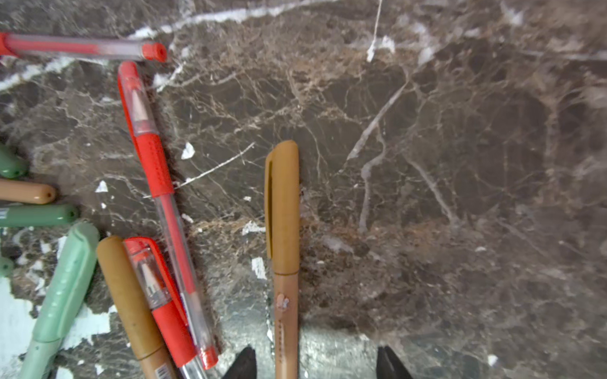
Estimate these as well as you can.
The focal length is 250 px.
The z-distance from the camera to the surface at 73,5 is 5.8 inches.
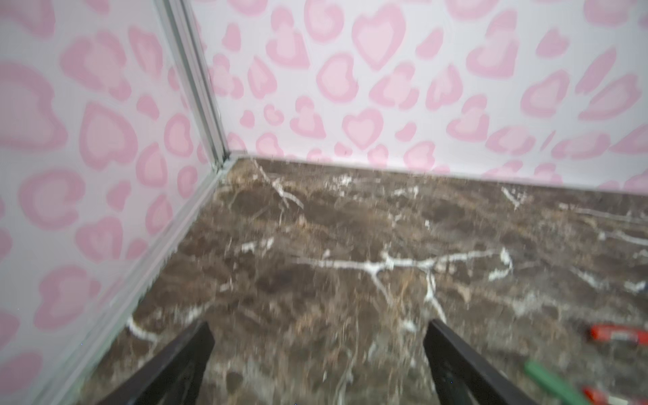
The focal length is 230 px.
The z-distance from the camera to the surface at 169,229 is 14.9 inches.
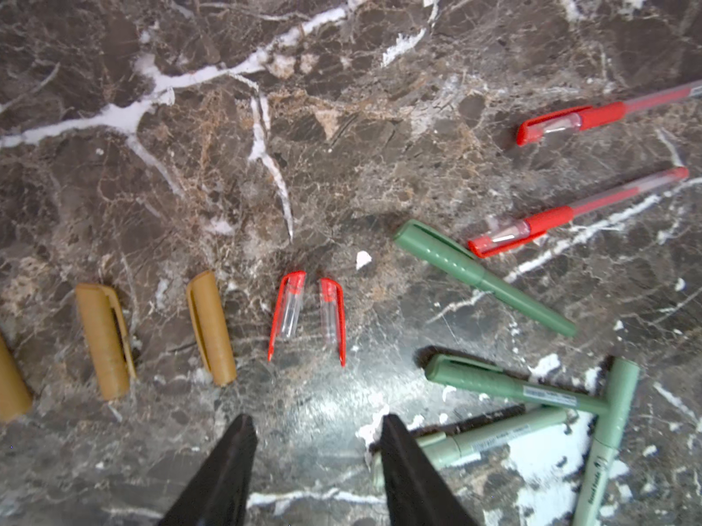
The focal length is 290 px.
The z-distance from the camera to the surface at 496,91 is 7.2 inches.
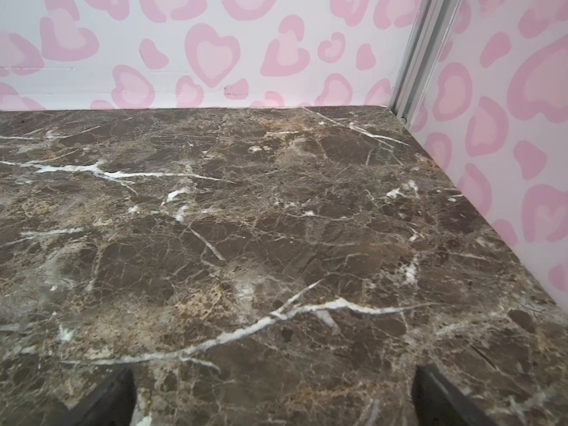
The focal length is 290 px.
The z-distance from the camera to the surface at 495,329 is 8.4 inches.
